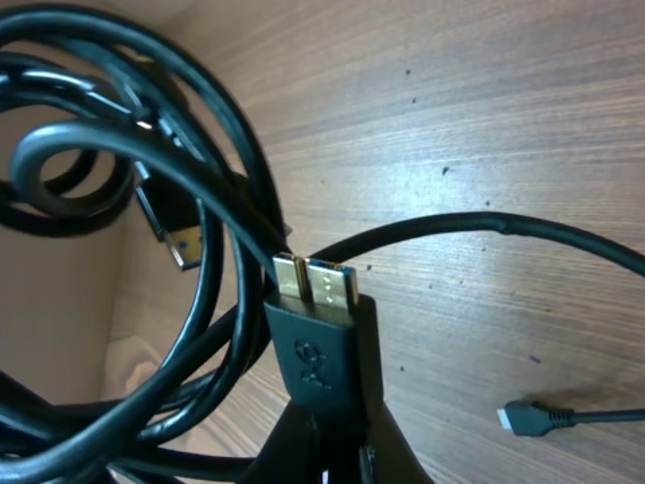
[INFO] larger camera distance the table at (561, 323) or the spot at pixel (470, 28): spot at pixel (470, 28)
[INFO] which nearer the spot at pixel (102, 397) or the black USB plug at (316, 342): black USB plug at (316, 342)
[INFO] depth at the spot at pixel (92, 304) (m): 0.789
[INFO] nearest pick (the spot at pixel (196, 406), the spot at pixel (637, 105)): spot at pixel (196, 406)
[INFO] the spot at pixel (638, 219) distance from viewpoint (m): 0.243
